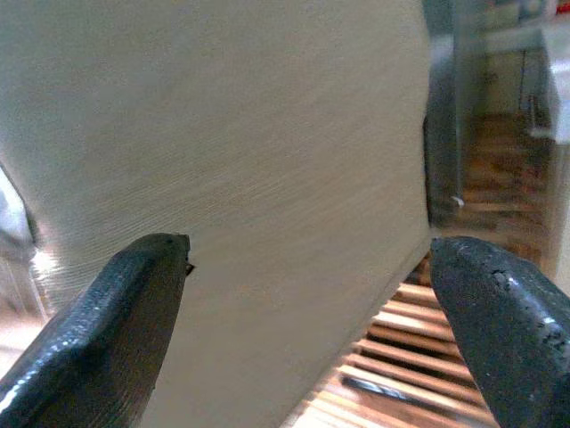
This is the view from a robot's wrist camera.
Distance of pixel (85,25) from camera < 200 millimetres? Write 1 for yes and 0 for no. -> 1
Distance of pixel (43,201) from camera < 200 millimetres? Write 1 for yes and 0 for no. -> 1
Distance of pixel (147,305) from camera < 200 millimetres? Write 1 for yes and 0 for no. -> 1
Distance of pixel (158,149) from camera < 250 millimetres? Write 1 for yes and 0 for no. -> 1
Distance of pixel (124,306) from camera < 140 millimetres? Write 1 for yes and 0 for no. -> 1
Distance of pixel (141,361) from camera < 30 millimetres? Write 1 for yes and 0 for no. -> 0
